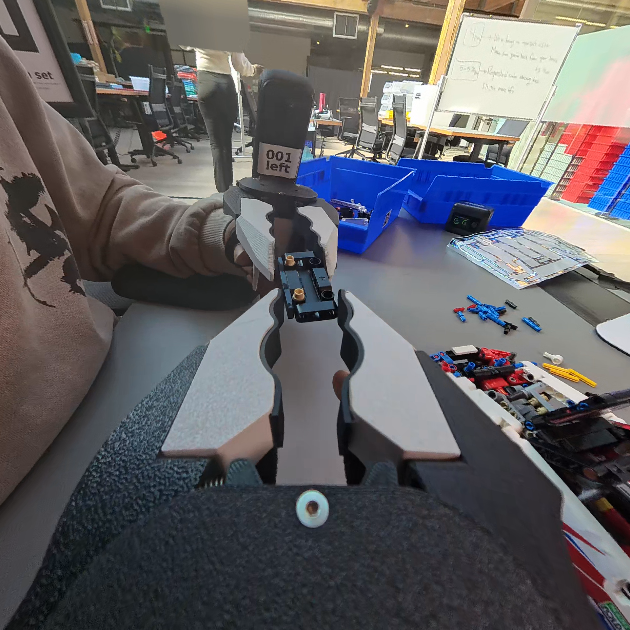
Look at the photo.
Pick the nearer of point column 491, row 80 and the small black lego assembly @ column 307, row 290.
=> The small black lego assembly @ column 307, row 290
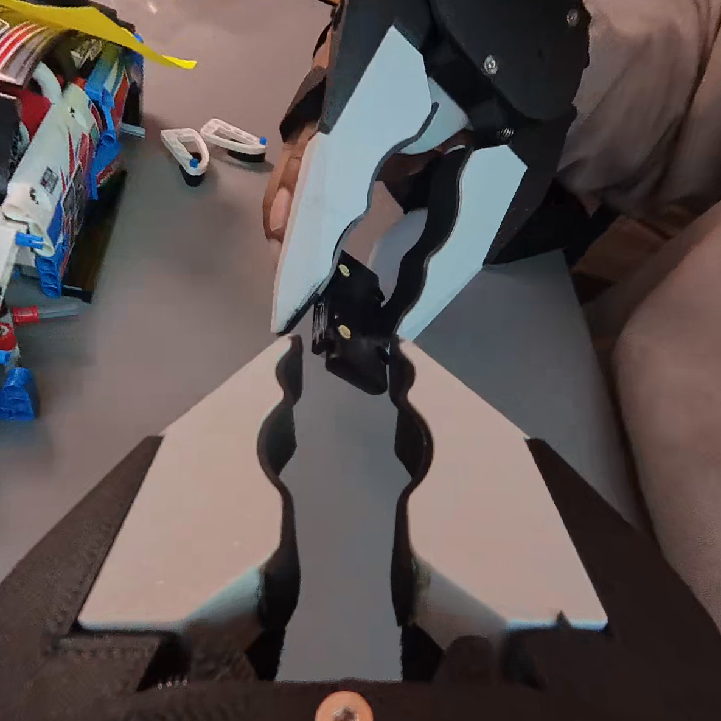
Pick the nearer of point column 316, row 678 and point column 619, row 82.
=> Point column 316, row 678
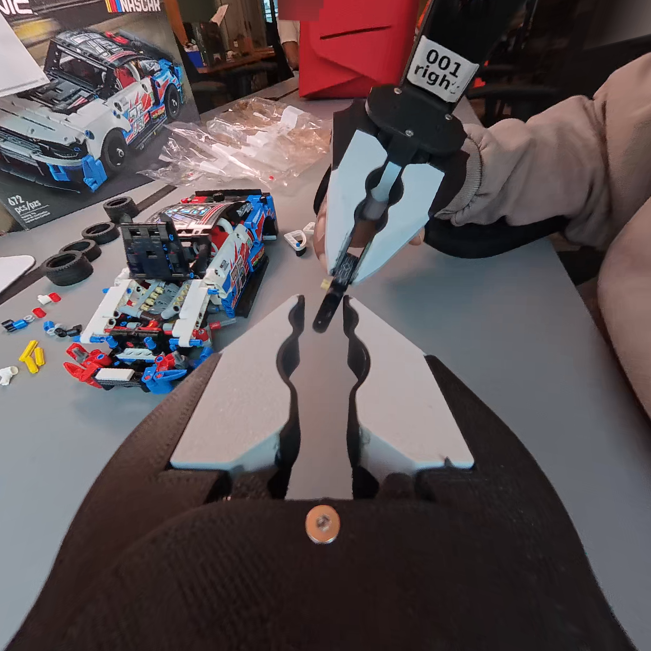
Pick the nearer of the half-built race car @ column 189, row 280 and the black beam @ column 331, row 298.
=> The black beam
